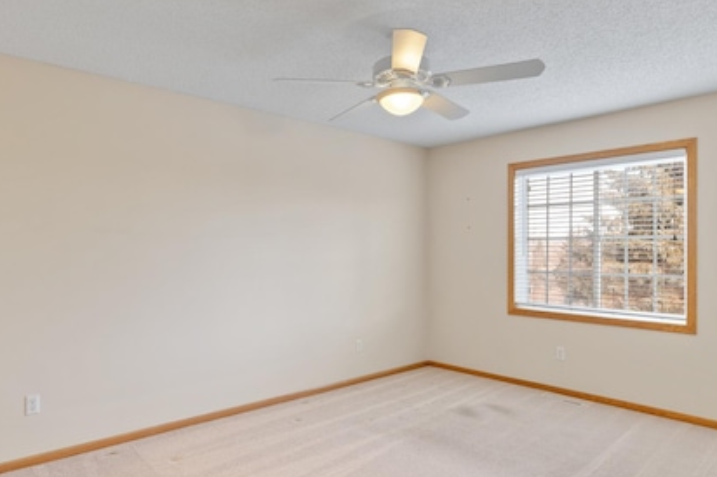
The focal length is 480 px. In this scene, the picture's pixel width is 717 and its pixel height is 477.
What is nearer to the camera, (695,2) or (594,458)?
(695,2)

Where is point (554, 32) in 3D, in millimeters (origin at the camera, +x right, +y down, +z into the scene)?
(1016, -1068, 2741)

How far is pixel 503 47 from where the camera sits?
290 centimetres

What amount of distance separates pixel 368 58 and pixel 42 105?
2007mm

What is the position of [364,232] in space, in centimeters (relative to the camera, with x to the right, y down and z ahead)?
(4, -4, 492)

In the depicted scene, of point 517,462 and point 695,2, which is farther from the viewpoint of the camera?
point 517,462

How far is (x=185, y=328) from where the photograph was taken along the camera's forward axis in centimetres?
346

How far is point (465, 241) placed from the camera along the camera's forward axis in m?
5.28

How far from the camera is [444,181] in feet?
18.0

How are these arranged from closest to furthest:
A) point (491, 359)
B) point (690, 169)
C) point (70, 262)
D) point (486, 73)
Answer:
point (486, 73) → point (70, 262) → point (690, 169) → point (491, 359)

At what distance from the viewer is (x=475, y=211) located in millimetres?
5205

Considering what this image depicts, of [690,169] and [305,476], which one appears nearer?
[305,476]

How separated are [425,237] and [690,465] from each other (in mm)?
3227

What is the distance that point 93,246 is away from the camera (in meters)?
3.04

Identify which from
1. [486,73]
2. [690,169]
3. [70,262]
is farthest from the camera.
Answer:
[690,169]

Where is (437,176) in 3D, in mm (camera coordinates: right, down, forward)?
(865, -665, 5573)

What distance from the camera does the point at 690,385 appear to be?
3.84 m

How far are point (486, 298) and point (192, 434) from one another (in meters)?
3.20

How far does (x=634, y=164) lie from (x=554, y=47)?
1.95 metres

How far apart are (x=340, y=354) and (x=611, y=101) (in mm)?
3099

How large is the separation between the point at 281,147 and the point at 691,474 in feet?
12.1

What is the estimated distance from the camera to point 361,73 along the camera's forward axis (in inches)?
127

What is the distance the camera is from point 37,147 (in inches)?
112
